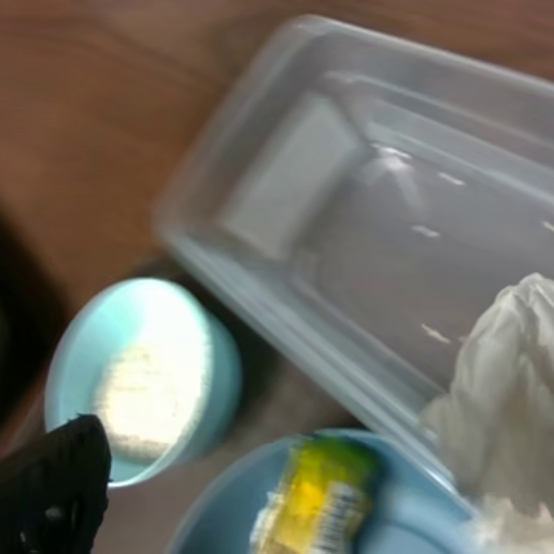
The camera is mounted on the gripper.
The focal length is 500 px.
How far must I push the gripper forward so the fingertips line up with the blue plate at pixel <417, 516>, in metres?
0.099 m.
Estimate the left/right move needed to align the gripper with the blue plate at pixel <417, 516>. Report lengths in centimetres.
Right by 3.5 cm.
